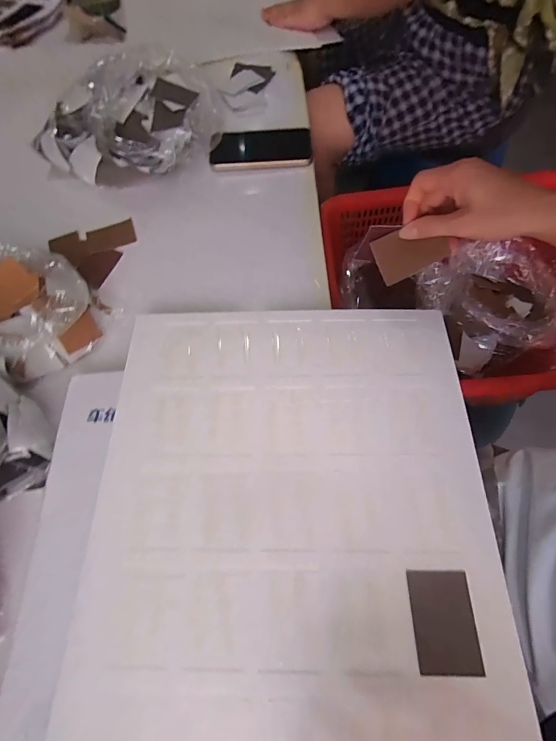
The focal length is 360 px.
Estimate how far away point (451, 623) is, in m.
0.285
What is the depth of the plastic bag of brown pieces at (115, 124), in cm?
55.3
